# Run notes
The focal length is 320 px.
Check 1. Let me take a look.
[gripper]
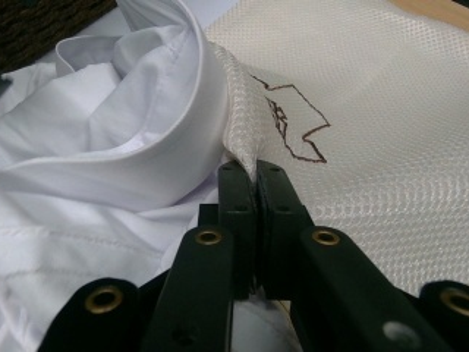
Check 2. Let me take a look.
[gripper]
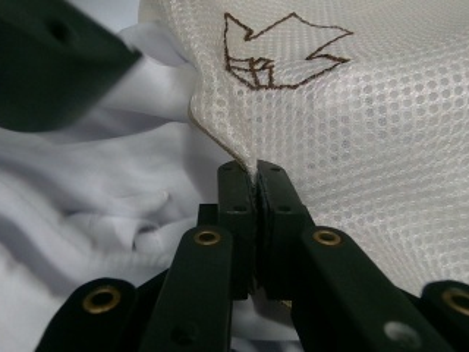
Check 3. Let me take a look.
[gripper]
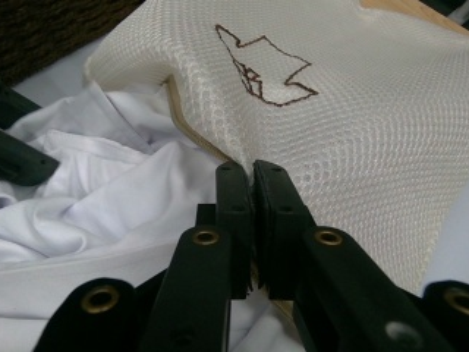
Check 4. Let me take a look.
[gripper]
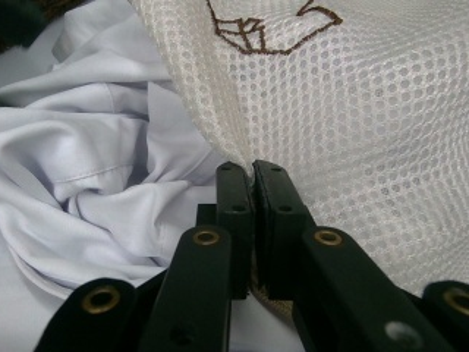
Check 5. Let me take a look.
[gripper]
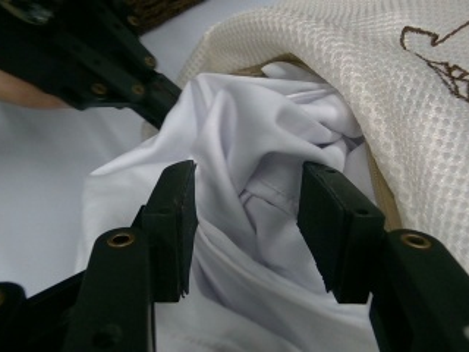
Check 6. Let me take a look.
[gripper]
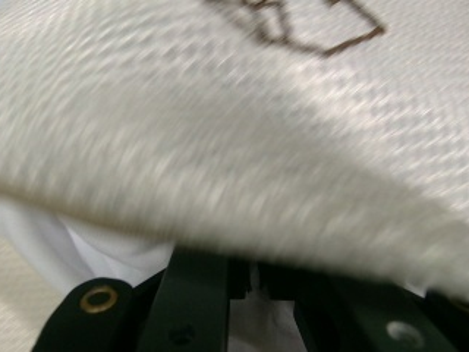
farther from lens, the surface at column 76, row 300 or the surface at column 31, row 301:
The surface at column 31, row 301
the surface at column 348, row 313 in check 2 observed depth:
53 mm
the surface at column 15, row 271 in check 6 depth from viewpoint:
128 mm
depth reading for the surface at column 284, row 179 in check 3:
93 mm
